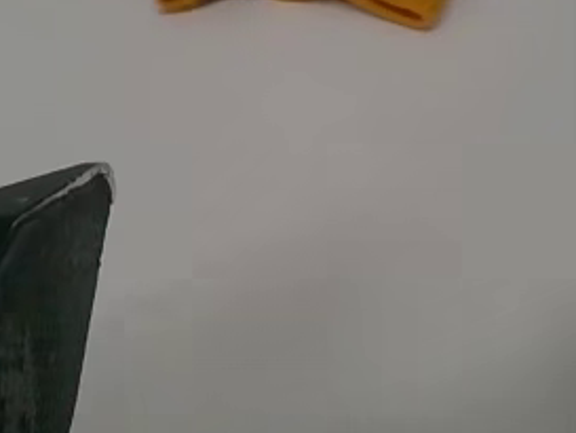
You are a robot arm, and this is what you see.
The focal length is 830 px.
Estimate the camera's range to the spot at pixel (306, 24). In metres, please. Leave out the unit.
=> 0.189
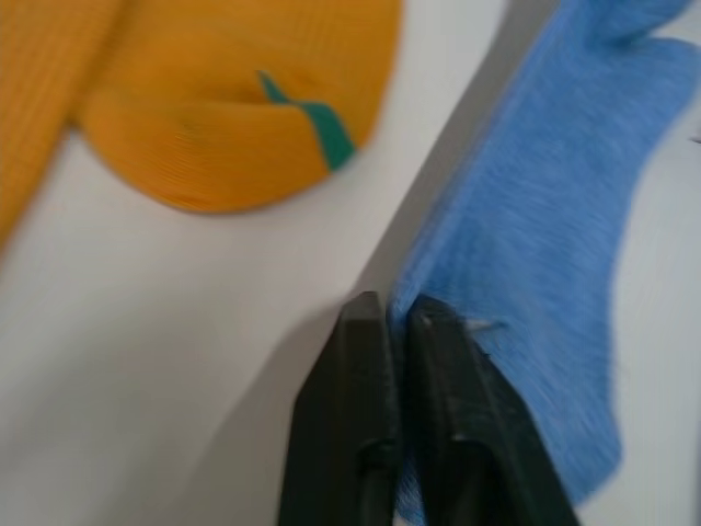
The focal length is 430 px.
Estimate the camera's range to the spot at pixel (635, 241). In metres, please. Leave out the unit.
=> 0.138
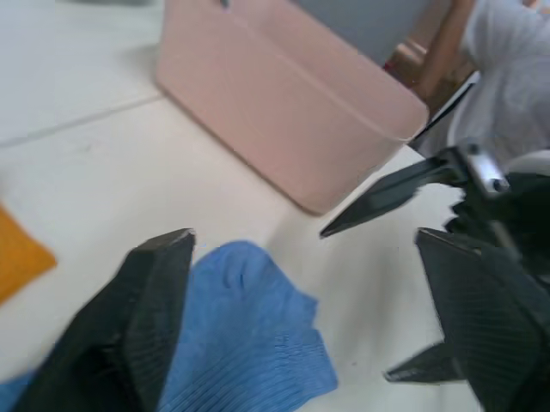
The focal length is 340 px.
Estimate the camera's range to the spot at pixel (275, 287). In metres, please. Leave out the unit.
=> 0.214
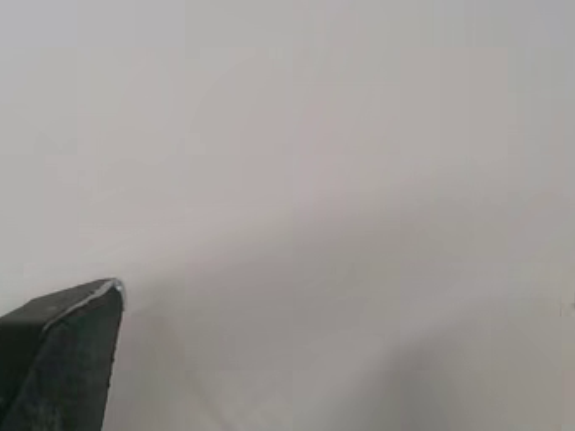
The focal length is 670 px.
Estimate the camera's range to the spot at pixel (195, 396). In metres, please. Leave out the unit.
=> 0.117
